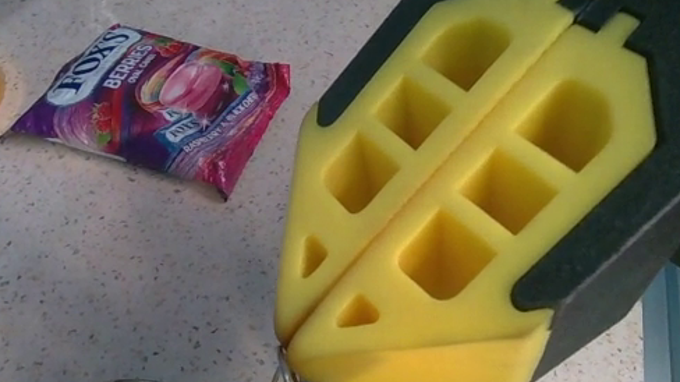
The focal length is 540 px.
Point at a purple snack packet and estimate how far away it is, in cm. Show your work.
Location: (160, 103)
Opposite edges: (62, 70), (263, 134)
Span in pixels = sqrt((263 - 62)**2 + (134 - 70)**2) = 211 px
Real span ~ 14.5 cm
Depth = focal length * real span / span in pixels = 540 * 14.5 / 211 = 37.1 cm
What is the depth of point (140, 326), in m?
0.28
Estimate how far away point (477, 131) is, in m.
0.07
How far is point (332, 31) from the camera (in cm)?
46.8
